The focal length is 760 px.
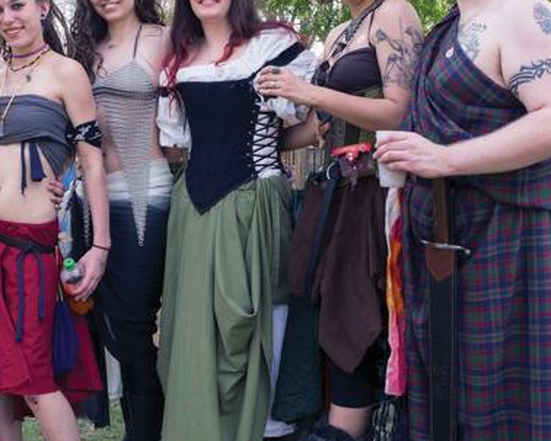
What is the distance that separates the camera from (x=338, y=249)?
2.43 m

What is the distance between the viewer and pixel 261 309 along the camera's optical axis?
2536mm

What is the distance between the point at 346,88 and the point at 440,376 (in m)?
0.92

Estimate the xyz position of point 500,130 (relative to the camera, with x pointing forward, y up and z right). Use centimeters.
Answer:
(200, 23, 58)

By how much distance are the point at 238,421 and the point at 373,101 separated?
3.77 feet

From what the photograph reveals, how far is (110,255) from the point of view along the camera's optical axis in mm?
2769

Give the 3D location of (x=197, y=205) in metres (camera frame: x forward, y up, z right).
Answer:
(2.60, 0.05, -0.27)

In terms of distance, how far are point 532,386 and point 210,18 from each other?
1.56 meters

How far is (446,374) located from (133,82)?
4.84 ft

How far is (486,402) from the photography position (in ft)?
7.16

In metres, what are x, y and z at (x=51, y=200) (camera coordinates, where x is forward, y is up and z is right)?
(2.63, 0.07, -0.78)

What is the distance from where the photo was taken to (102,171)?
2.68 m

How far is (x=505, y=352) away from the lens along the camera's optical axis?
218 centimetres

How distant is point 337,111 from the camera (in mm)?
2321

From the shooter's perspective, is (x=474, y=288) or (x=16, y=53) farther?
(x=16, y=53)

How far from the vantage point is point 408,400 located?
2350mm

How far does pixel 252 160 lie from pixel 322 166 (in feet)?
0.79

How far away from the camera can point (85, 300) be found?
8.78 ft

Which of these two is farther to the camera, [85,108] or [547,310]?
[85,108]

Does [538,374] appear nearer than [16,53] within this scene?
Yes

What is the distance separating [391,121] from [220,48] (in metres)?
0.69
